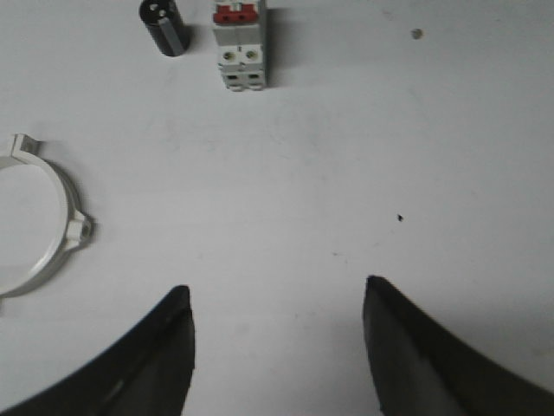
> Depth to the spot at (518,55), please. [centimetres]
~36.5 cm
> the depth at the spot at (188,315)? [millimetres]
~104 mm
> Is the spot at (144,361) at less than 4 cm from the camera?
no
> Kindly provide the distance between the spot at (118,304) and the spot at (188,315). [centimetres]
~25.9 cm
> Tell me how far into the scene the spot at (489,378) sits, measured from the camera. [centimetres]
~6.9 cm
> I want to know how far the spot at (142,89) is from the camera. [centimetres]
~38.2 cm
